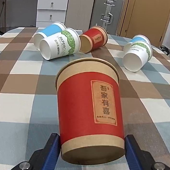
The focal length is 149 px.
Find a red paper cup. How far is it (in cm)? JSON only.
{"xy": [90, 109], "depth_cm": 12.3}
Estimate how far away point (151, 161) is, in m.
0.088
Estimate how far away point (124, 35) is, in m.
2.471
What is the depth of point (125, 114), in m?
0.258
